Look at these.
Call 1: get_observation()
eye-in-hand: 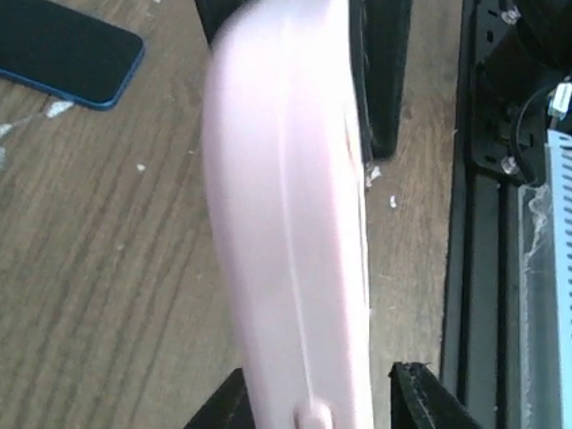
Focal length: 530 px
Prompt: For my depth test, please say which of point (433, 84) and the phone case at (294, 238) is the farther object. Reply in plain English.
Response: Measured from the camera, the farther of point (433, 84) and the phone case at (294, 238) is point (433, 84).

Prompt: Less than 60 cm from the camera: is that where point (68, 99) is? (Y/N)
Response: Y.

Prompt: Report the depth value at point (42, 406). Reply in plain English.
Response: The camera's distance to point (42, 406) comes out to 28.8 cm.

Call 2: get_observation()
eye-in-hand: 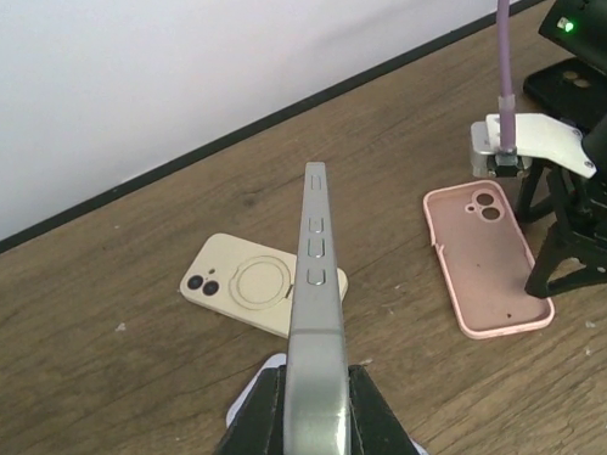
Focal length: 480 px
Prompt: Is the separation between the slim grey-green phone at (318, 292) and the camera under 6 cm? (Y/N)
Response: N.

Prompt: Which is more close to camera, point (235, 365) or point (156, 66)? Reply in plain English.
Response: When point (235, 365) and point (156, 66) are compared by distance to the camera, the closer is point (235, 365).

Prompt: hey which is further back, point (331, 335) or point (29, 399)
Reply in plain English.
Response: Checking point (331, 335) against point (29, 399), the farther from the camera turns out to be point (29, 399).

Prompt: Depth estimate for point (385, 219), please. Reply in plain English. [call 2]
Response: The estimated depth of point (385, 219) from the camera is 47.2 cm.

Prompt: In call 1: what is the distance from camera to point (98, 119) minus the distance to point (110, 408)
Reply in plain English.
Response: Subtracting the depth of point (110, 408) from that of point (98, 119) gives 7.6 cm.

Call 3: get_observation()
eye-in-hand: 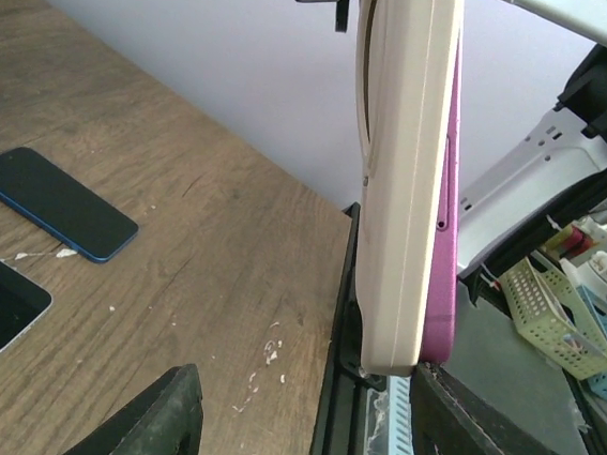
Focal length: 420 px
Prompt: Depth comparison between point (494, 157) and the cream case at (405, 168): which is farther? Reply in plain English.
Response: Of point (494, 157) and the cream case at (405, 168), the one with the larger depth is point (494, 157).

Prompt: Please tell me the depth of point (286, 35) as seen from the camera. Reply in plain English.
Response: The distance from the camera to point (286, 35) is 69.8 cm.

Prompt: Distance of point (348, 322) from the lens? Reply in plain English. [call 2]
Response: Along the camera's viewing axis, point (348, 322) is 41.9 cm out.

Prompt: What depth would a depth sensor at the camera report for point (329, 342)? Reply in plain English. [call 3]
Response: The depth at point (329, 342) is 51.0 cm.

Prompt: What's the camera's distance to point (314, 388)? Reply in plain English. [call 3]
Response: From where the picture was taken, point (314, 388) is about 44.5 cm away.

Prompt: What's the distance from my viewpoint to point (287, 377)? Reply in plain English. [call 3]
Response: The z-distance from the camera to point (287, 377) is 43.6 cm.

